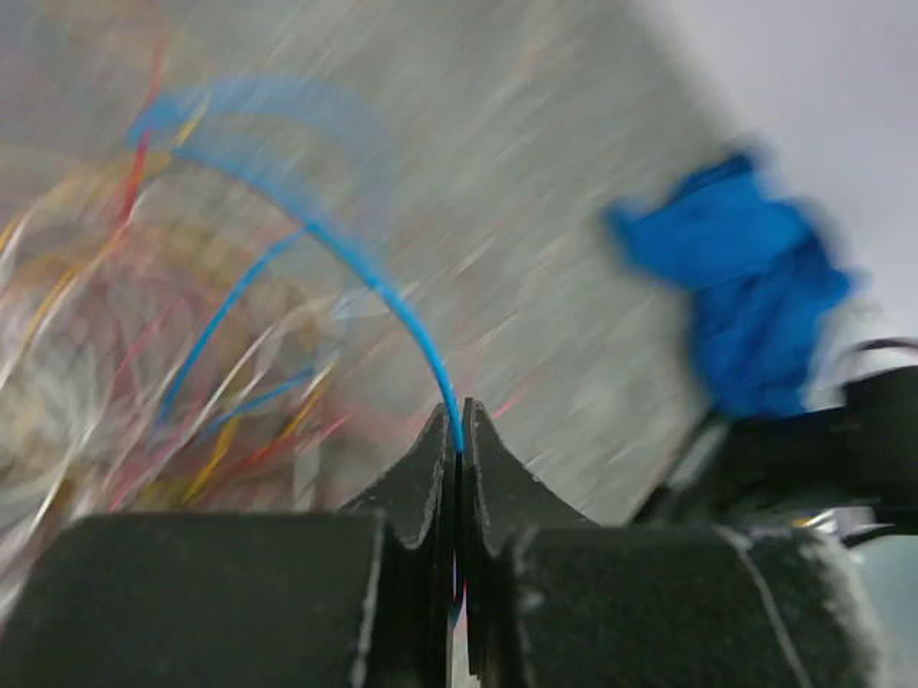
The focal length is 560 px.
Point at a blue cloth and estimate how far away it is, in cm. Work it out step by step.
Pixel: (750, 258)
Edge pixels: (685, 179), (805, 381)
Size in pixels = sqrt((805 - 685)^2 + (381 - 179)^2) = 235 px
True size ≈ 18.6 cm
Depth = focal length * true size / size in pixels = 560 * 18.6 / 235 = 44.3 cm
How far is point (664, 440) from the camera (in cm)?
36.6
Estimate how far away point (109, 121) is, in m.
0.240
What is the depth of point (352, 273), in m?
0.280
